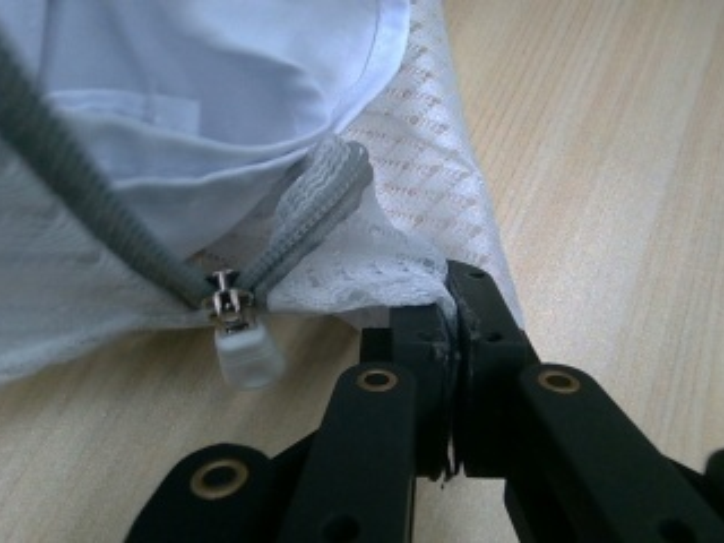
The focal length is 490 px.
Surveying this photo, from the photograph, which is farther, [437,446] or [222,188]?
[222,188]

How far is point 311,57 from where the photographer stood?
4.16 inches

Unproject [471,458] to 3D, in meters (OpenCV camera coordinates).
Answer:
(0.017, 0.029, 0.075)

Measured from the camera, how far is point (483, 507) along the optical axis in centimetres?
10.5

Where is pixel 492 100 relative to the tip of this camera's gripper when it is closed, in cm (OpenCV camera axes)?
(1.8, -5.4, 1.9)

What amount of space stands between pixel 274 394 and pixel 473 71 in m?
0.099

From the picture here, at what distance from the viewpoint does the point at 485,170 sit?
0.412 feet

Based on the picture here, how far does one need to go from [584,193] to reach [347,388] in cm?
9.5

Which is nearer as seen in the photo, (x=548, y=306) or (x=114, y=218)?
(x=114, y=218)

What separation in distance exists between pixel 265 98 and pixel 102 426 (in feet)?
0.245

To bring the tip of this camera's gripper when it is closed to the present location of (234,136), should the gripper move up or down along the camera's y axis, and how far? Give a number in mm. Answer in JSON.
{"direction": "up", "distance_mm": 35}

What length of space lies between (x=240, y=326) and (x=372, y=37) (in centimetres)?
7.0

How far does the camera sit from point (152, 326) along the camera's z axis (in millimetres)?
100

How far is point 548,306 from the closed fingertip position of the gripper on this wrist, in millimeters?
29

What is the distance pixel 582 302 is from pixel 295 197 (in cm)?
7.6

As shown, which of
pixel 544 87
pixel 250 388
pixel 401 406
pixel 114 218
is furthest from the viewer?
pixel 544 87

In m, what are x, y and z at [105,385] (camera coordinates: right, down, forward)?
(-0.053, 0.024, 0.104)

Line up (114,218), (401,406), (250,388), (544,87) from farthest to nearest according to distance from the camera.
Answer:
(544,87), (250,388), (114,218), (401,406)

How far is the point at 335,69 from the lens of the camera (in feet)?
0.347

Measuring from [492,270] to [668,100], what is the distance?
9.0cm

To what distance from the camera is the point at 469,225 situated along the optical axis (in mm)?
99

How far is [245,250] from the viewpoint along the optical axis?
9.7 centimetres

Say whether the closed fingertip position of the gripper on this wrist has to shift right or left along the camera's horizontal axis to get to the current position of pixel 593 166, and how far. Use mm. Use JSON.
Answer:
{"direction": "right", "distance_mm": 46}

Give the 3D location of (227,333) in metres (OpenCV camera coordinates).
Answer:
(-0.024, 0.011, 0.090)

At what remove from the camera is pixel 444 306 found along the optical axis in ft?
0.272

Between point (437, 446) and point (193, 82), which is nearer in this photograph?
point (437, 446)

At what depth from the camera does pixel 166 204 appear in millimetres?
94
